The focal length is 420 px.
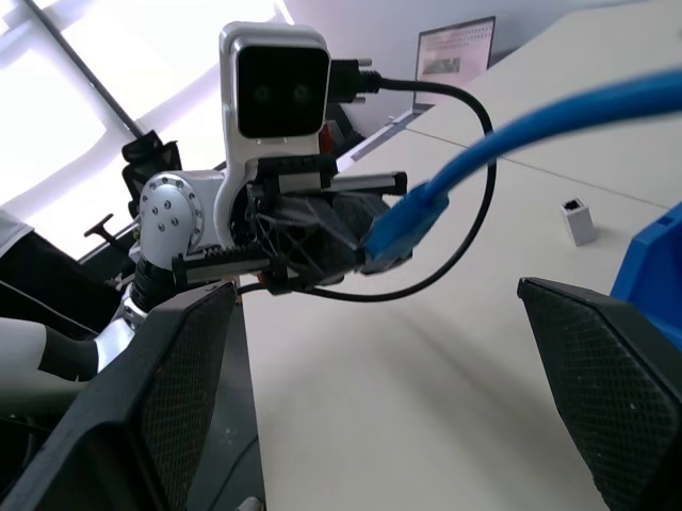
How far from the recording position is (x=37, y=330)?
0.346 meters

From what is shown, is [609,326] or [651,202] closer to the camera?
[609,326]

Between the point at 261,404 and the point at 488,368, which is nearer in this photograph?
the point at 488,368

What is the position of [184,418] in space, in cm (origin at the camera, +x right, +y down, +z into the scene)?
(-2.5, 2.7, 6.9)

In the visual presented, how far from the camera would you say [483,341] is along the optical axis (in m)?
0.325

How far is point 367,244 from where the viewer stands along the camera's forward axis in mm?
126

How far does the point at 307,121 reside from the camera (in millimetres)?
192

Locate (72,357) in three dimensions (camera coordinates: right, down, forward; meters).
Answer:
(-0.222, 0.086, 0.351)

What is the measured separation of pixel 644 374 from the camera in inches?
2.42

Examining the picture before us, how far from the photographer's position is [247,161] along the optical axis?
196 mm

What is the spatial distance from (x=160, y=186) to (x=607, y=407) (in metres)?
0.275

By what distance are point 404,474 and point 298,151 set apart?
8.52 inches

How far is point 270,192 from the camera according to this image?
6.99 inches

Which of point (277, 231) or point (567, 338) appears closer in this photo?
point (567, 338)

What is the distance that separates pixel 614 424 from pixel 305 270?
111 millimetres

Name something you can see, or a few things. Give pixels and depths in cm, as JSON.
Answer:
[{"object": "coupler", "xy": [575, 223], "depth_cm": 34.1}]

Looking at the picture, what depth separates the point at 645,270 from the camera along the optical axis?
0.733 feet

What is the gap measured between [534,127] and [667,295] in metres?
0.224
